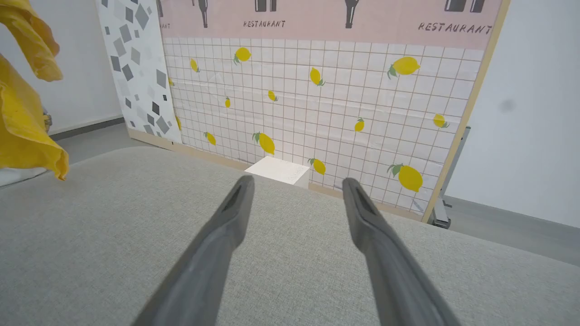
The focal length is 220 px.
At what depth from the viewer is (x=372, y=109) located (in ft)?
2.404

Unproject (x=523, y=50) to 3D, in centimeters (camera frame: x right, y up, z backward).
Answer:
(70.5, 33.7, -63.4)

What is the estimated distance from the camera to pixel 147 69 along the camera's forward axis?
1.132 meters

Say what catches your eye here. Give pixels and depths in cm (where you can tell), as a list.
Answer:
- hanging T-shirt (22,117)
- small white box (279,170): 90.5 cm
- lemon-patterned wall panel (317,99): 80.4 cm

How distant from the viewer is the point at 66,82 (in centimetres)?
137.7

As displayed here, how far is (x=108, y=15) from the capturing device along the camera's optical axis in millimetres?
1106

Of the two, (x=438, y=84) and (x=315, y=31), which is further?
(x=315, y=31)

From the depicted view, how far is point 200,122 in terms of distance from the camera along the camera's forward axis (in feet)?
3.667

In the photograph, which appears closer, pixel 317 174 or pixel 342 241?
pixel 342 241

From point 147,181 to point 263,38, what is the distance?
659 mm

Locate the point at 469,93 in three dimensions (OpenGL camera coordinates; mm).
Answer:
(496, 191, -602)

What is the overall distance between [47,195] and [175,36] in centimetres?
89.2

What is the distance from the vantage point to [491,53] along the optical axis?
21.75 inches

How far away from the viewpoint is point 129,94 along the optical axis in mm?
1287

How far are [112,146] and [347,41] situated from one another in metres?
1.503

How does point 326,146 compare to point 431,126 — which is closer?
point 431,126

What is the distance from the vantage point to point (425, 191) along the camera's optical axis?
0.757 metres

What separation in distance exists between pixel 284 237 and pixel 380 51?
2.082 ft
